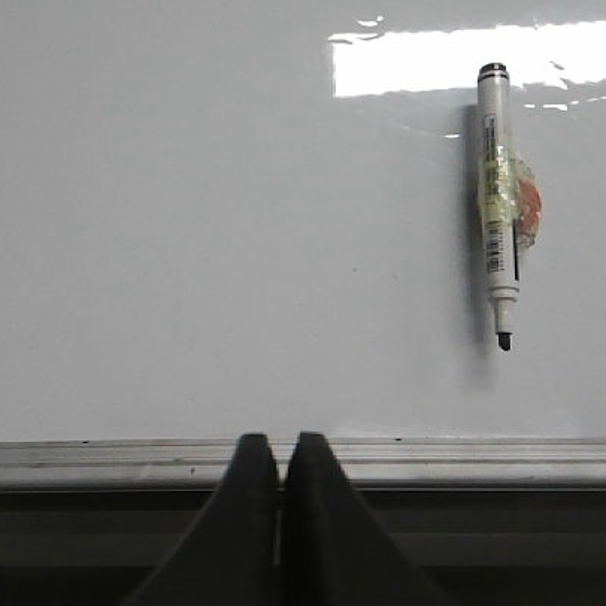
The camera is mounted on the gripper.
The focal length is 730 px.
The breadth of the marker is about 1.5 centimetres.
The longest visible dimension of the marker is 13.3 centimetres.
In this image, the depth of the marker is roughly 32.6 centimetres.
